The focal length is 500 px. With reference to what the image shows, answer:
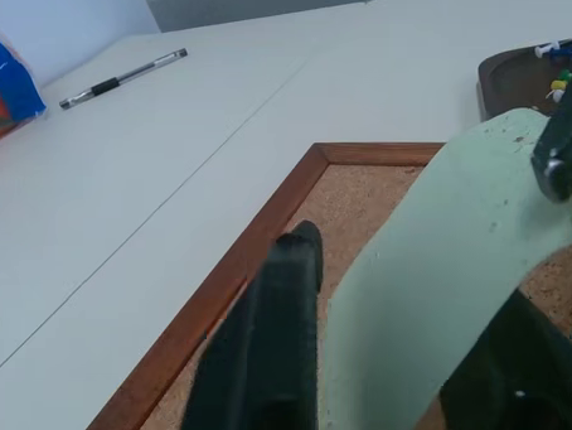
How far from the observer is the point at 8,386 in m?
0.23

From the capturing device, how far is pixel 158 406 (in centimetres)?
17.5

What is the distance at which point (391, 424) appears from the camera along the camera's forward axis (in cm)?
7.4

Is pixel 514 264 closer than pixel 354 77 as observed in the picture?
Yes

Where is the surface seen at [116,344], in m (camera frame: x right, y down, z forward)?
(-0.074, 0.057, 0.225)

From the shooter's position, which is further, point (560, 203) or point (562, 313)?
point (562, 313)

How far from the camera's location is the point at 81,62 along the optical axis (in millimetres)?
729

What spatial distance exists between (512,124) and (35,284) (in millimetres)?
275

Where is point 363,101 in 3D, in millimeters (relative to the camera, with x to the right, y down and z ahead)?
(54, -79, 341)

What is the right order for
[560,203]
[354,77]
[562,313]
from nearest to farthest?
[560,203]
[562,313]
[354,77]

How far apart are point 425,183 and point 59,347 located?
8.01 inches

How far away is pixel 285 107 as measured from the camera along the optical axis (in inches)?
14.84

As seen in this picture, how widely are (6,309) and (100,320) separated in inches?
2.74

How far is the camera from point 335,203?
23.5 cm

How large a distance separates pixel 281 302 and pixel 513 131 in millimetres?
51

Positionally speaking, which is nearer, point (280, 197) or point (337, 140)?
point (280, 197)

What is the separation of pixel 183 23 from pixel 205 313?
28.13 inches

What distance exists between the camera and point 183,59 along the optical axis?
22.85 inches

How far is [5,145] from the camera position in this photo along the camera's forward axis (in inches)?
20.40

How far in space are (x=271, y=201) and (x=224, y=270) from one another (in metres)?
0.05

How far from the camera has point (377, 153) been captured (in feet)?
0.83

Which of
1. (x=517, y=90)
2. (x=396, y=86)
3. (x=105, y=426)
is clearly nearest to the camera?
(x=105, y=426)

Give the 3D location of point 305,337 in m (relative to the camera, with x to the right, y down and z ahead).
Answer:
(0.003, 0.016, 0.067)
